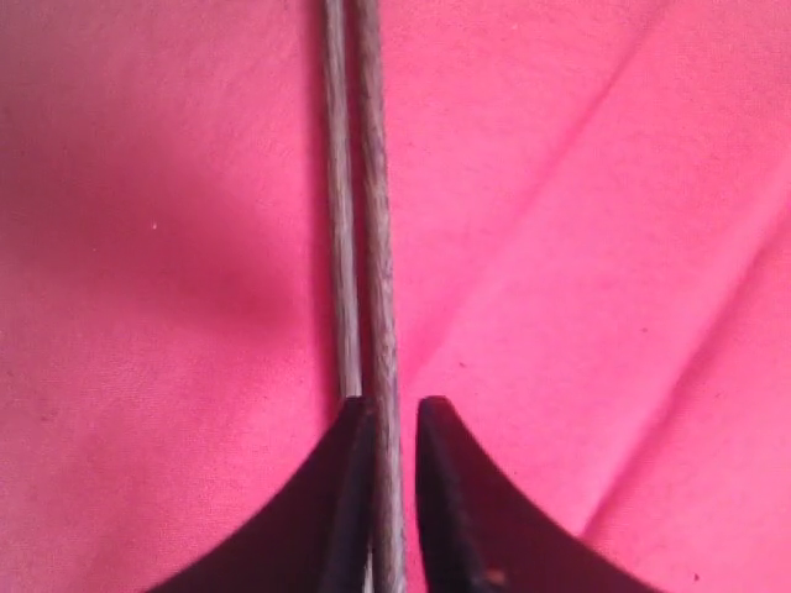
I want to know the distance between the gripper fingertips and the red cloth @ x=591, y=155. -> About 80 mm.
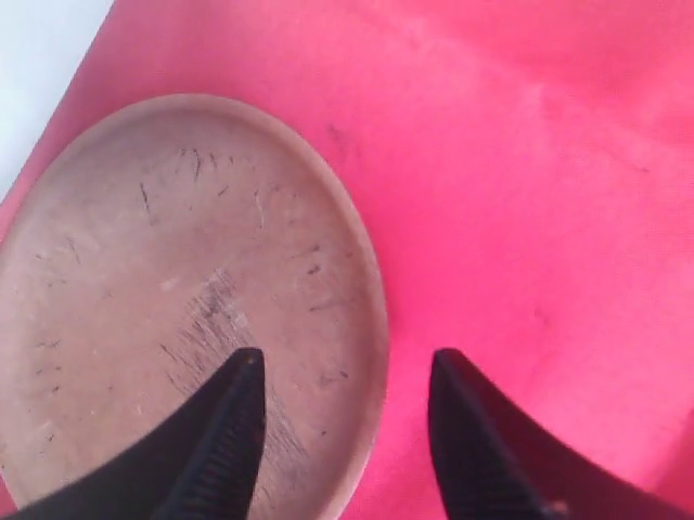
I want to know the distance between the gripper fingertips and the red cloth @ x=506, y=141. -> About 73 mm.
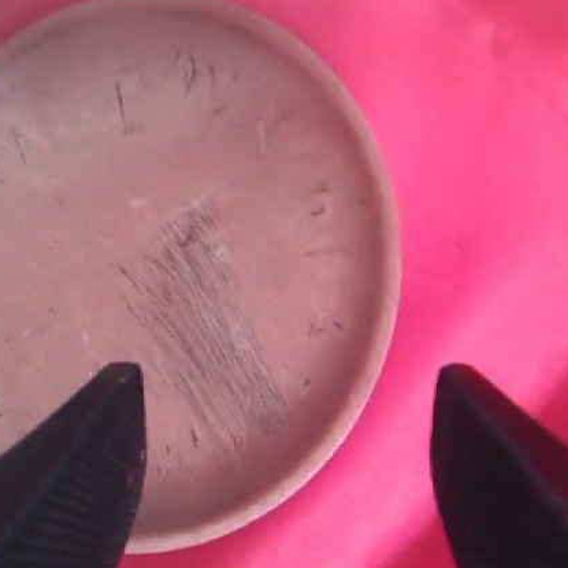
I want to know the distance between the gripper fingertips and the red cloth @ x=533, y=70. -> About 108 mm.
